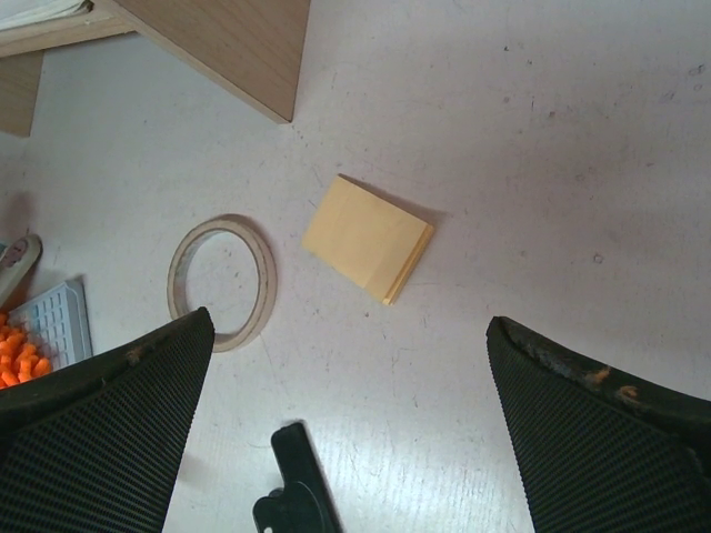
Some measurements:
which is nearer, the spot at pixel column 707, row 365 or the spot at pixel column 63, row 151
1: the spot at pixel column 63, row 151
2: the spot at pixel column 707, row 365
2: the spot at pixel column 707, row 365
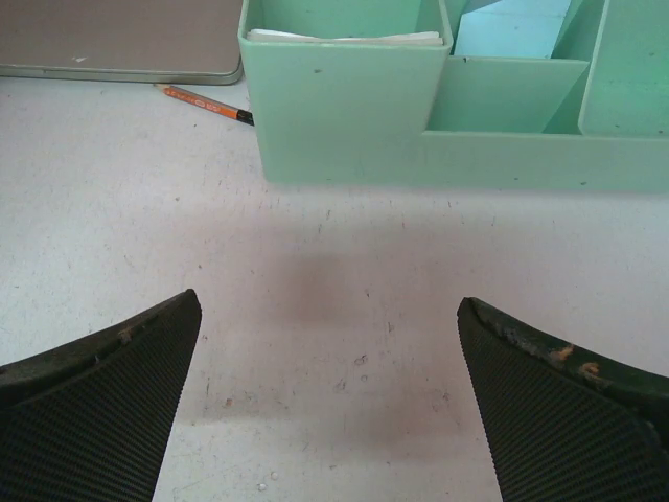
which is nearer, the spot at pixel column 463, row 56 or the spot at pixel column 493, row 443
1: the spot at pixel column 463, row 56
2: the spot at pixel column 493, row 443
2: the spot at pixel column 493, row 443
